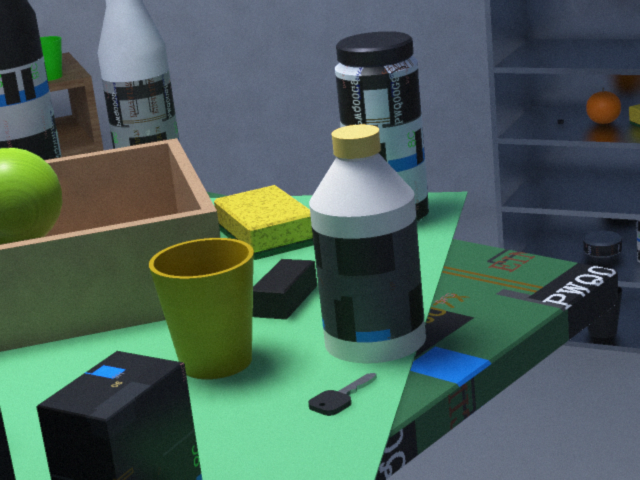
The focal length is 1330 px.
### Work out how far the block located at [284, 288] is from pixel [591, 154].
approx. 219.7 cm

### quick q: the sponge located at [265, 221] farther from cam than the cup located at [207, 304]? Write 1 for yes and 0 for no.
1

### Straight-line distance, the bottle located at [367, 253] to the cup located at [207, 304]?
approx. 10.5 cm

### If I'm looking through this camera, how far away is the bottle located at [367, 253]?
approx. 82.9 cm

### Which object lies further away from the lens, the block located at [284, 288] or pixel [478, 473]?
pixel [478, 473]

